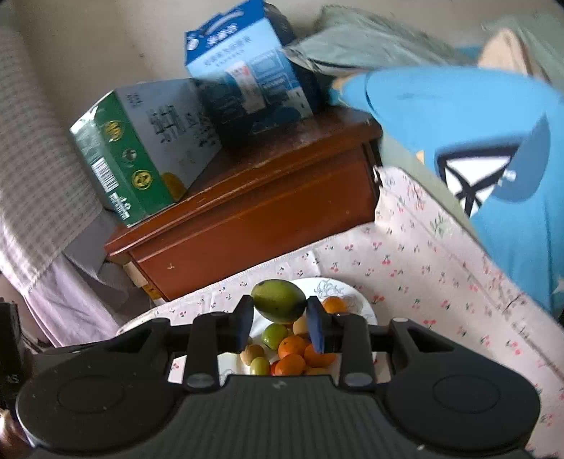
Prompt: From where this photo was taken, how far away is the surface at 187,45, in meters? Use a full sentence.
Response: The camera sees the surface at 187,45 at a depth of 0.505 meters.

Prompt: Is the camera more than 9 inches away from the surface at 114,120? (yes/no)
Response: Yes.

